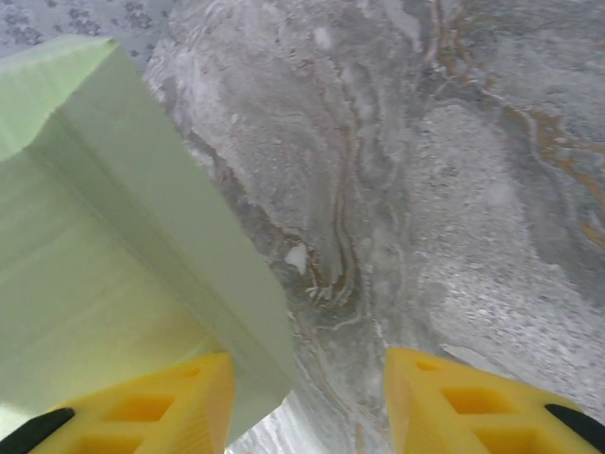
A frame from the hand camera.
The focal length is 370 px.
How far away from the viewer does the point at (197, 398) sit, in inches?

Estimated at 2.7 inches.

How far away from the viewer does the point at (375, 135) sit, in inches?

Estimated at 9.0 inches.

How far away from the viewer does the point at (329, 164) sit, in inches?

Estimated at 9.9 inches.

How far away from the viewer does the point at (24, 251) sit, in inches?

Estimated at 2.7 inches.

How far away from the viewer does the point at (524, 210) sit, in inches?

Estimated at 6.3 inches.

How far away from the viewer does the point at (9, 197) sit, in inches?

Estimated at 2.4 inches.

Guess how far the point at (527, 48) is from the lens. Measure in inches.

7.0 inches, roughly.

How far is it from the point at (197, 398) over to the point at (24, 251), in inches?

I'd say 1.7 inches.

